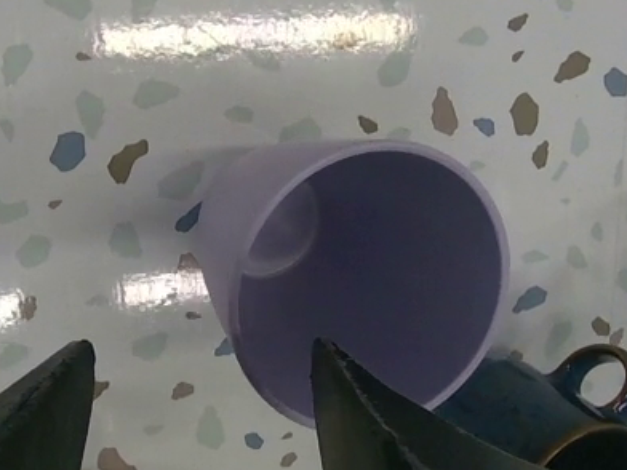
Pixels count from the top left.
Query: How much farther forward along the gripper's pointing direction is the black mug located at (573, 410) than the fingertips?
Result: 2.9 cm
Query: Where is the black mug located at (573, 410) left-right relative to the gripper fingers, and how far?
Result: Right 13.6 cm
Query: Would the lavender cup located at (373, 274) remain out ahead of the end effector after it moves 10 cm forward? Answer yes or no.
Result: No
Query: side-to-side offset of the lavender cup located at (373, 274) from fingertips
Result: Right 5.6 cm
